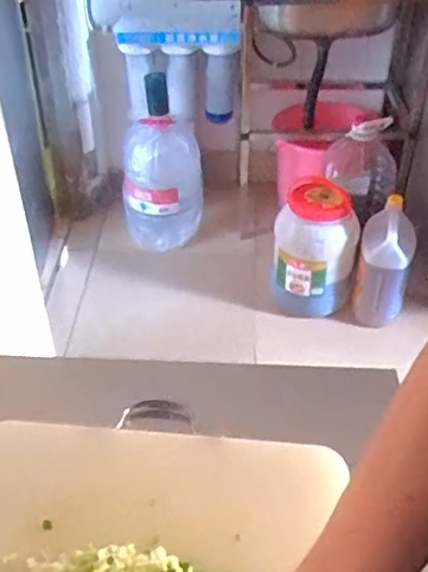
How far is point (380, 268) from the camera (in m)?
1.700
